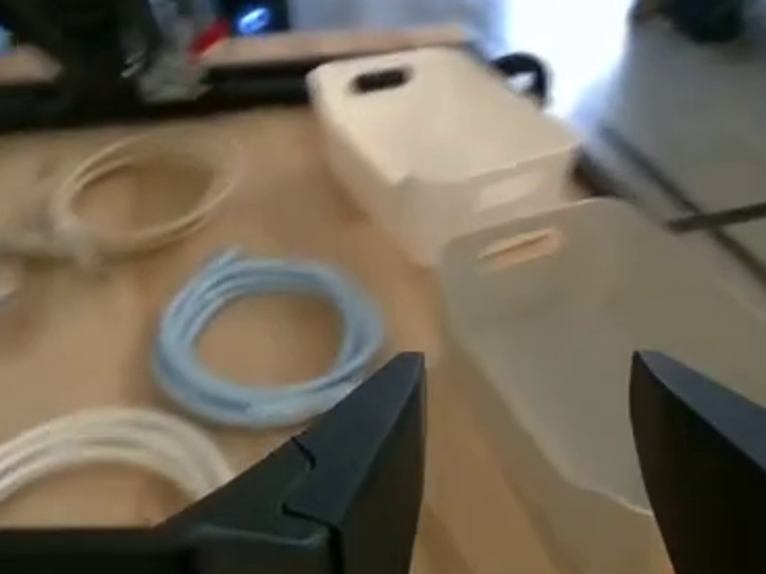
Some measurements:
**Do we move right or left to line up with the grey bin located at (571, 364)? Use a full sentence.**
In the photo, the grey bin located at (571, 364) is found to the right of the gripper.

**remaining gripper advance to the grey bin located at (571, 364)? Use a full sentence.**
The forward distance from the fingertips along the gripper's pointing direction to the grey bin located at (571, 364) is 27.7 cm.

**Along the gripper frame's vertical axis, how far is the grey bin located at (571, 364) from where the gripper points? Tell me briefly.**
Go 14.2 cm down.

